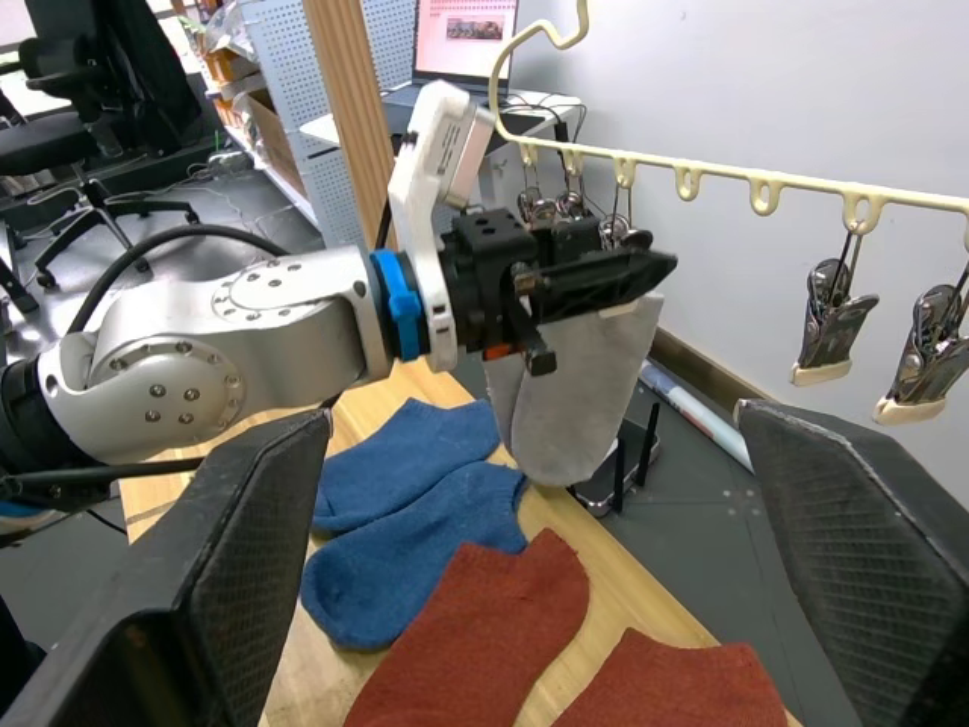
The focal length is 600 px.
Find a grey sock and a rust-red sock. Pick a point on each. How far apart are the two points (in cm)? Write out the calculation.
Grey sock: pixel (560, 420), depth ≈ 39.0 cm
Rust-red sock: pixel (500, 617), depth ≈ 35.8 cm
Offset in the image plane ≈ 12.2 cm
Depth offset = 39.0 - 35.8 = 3.2 cm
Total distance = √(offset in the image plane² + depth offset²) = √(12.2² + 3.2²) = 12.6 cm
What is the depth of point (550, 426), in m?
0.392
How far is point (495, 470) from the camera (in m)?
0.454
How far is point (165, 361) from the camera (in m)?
0.215
